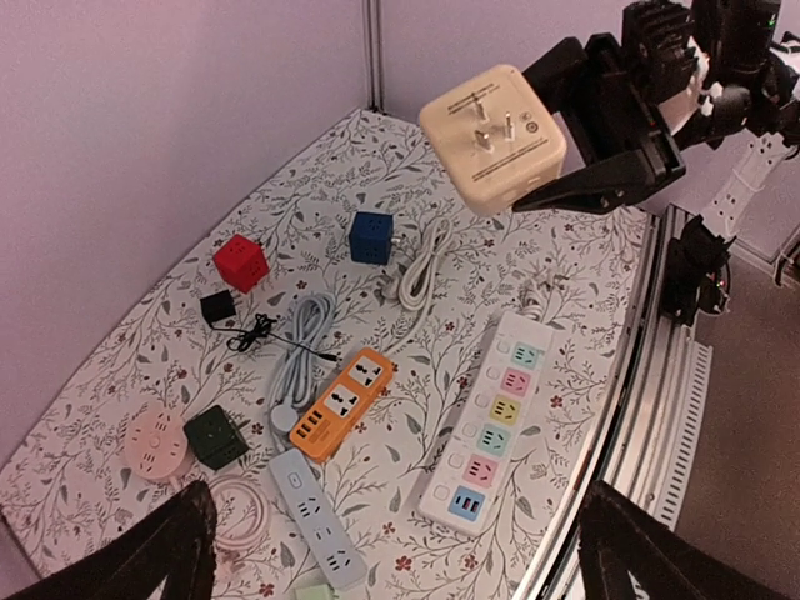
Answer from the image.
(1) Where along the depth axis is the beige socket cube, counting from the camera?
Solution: 7.4 in
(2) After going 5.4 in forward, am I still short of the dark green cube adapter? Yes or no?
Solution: Yes
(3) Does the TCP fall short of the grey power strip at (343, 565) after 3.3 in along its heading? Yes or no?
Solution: Yes
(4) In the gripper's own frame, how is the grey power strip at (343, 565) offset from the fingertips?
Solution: Left: 2.3 in, down: 13.7 in, forward: 6.8 in
